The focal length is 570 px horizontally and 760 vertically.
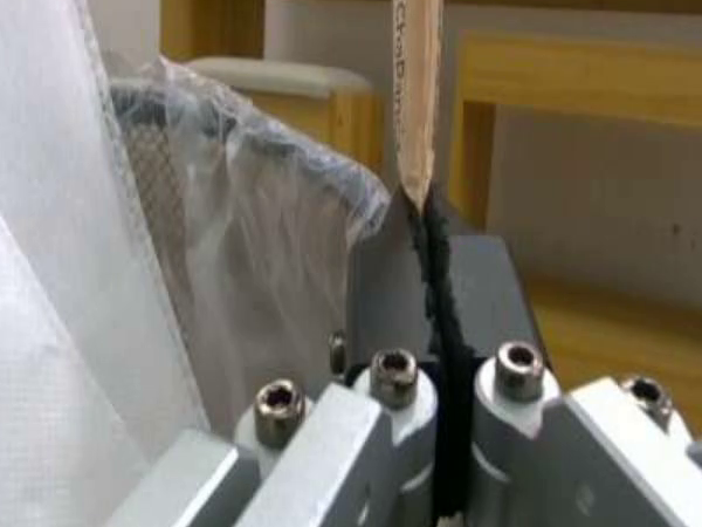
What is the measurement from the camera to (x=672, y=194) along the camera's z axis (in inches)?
52.15

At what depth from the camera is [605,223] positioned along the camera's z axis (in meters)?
1.39

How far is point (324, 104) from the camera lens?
3.147 feet

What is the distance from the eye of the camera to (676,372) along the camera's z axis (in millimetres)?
886

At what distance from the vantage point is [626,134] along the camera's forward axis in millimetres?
1336

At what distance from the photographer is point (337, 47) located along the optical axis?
157.5 centimetres

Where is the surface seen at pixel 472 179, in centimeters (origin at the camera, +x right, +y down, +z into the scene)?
(23.3, -12.2, 108.8)

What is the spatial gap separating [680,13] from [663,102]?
0.43 metres

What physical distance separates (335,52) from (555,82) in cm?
76.1

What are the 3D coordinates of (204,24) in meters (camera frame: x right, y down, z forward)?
(-0.346, -0.426, 1.340)

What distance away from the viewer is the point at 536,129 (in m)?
1.41

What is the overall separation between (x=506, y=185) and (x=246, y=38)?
738 mm

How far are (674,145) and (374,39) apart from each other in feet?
2.52

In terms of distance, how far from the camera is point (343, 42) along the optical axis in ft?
5.15
